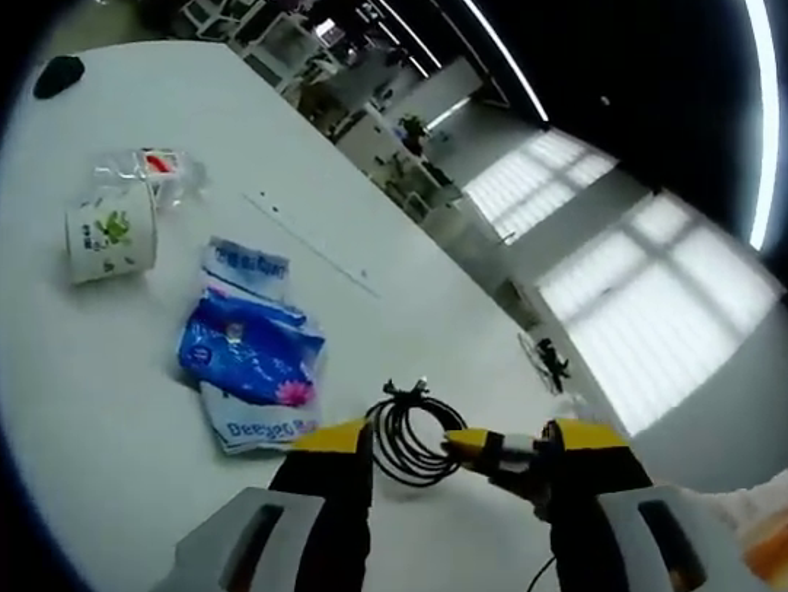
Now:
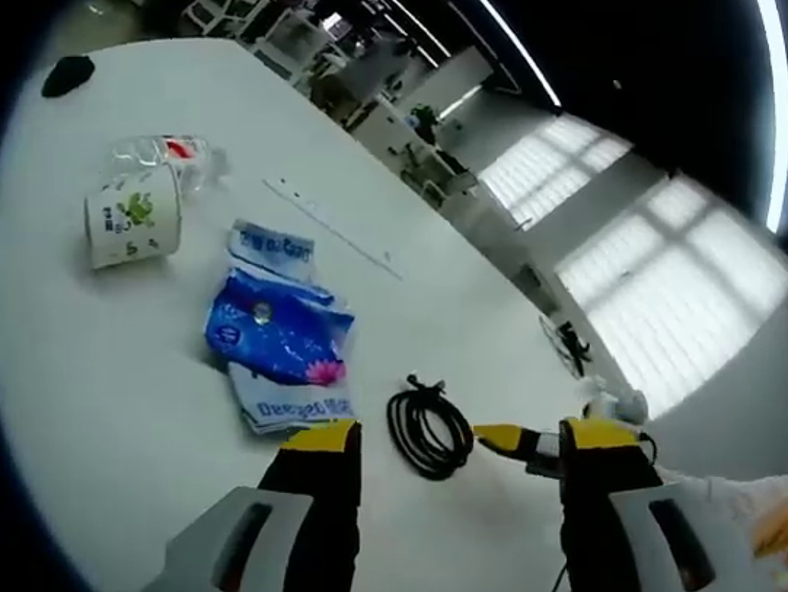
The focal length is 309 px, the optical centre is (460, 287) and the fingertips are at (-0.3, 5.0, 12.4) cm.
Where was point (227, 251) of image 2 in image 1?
[203, 268]
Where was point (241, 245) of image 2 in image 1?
[216, 262]
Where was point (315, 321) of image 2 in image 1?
[285, 342]
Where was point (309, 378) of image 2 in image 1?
[279, 398]
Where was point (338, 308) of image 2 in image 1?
[310, 329]
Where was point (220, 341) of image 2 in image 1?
[192, 362]
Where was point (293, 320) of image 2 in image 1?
[264, 340]
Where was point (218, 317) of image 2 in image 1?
[191, 336]
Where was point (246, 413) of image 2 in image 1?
[217, 433]
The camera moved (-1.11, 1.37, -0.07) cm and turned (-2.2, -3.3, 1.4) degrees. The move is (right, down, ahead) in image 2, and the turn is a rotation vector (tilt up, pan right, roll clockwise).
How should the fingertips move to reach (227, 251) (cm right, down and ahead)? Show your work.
In image 1: (203, 268)
Lens distortion: too large to triangulate
Depth by eye ≈ 22.8 cm
Right of the camera ≈ -21.9 cm
Down from the camera ≈ -3.4 cm
Offset = (right, down, depth) − fingertips = (-21.9, -3.4, 22.8) − (-0.3, 5.0, 12.4) = (-21.6, -8.4, 10.4) cm
If I closed now, would that point be between the fingertips? no
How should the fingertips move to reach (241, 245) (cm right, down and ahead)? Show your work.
In image 1: (216, 262)
Lens distortion: too large to triangulate
Depth by eye ≈ 24.7 cm
Right of the camera ≈ -21.8 cm
Down from the camera ≈ -4.2 cm
Offset = (right, down, depth) − fingertips = (-21.8, -4.2, 24.7) − (-0.3, 5.0, 12.4) = (-21.5, -9.2, 12.3) cm
If I closed now, would that point be between the fingertips? no
